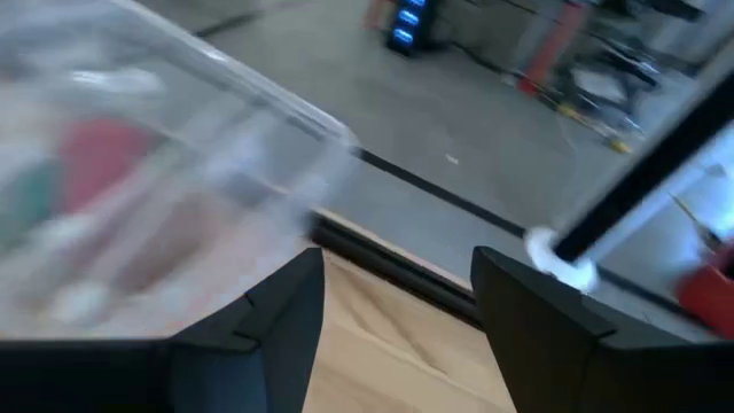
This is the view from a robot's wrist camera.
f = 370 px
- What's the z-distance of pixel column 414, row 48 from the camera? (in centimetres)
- 240.8 cm
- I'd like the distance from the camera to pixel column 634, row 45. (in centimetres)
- 286.4 cm
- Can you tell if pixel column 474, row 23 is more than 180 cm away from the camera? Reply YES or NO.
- YES
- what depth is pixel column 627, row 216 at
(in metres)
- 1.237 m
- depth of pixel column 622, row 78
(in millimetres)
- 2869 mm
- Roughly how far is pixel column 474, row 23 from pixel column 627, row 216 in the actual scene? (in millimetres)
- 1961 mm
